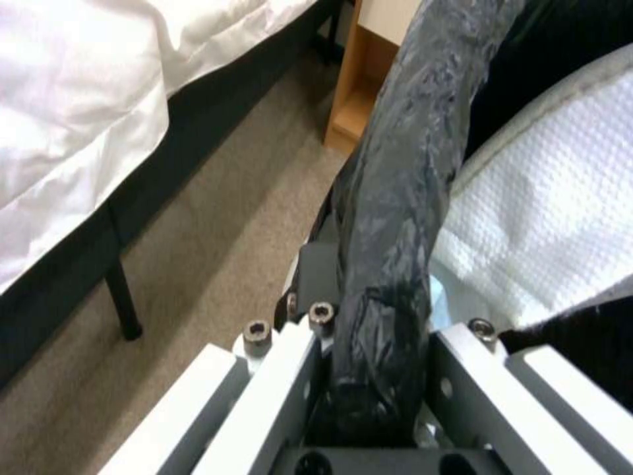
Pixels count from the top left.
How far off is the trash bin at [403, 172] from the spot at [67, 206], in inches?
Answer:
9.9 in.
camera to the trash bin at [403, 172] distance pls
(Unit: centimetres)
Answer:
7.6 cm.
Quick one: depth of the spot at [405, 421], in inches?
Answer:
2.9 in.
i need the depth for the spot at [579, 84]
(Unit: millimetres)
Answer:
149 mm.
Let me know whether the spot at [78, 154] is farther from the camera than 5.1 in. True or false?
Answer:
True.
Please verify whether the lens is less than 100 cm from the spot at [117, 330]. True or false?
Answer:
True.
